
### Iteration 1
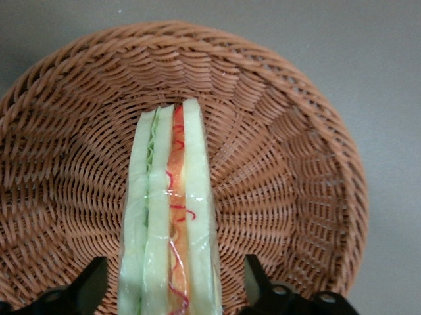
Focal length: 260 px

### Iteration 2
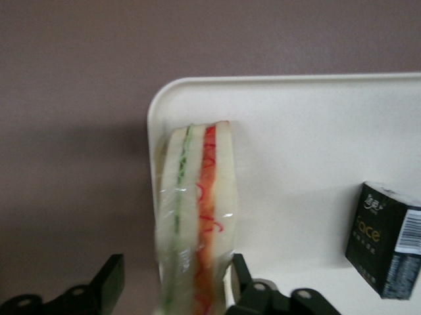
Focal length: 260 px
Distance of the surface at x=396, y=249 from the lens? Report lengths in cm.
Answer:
17.7
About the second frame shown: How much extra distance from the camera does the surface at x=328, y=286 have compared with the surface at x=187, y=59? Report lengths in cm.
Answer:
3.8
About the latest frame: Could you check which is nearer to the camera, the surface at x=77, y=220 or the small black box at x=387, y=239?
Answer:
small black box at x=387, y=239
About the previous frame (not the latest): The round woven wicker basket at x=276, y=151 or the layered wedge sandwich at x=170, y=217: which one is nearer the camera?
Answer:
layered wedge sandwich
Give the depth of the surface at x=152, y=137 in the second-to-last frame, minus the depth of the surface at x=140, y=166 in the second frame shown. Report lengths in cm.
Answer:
-5.0
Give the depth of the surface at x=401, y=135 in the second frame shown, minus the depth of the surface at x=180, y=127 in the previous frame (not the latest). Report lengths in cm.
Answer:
4.2
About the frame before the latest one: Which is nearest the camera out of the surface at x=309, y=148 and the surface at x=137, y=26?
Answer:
surface at x=137, y=26
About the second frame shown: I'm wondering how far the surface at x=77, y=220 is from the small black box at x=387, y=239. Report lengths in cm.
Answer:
25.3
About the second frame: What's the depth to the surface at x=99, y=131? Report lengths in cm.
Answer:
21.4
